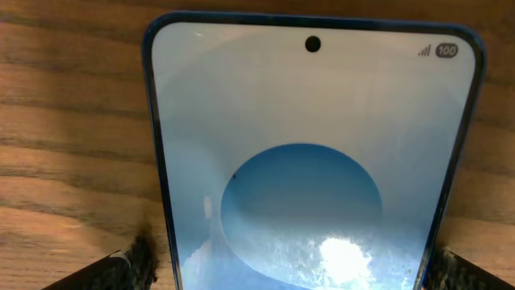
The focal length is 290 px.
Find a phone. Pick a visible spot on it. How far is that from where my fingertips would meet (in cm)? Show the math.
Where the fingertips would meet: at (286, 265), depth ≈ 9.5 cm
Phone: at (311, 107), depth ≈ 7.0 cm
Forward = object depth - fingertip depth = 7.0 - 9.5 = -2.5 cm
Right of the fingertips ≈ 0.6 cm
Down from the fingertips ≈ -4.7 cm
Total distance = √(forward² + right² + down²) = √((-2.5)² + 0.6² + (-4.7)²) = 5.4 cm
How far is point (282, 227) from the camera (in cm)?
8.2
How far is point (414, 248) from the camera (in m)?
0.085
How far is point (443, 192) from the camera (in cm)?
7.9
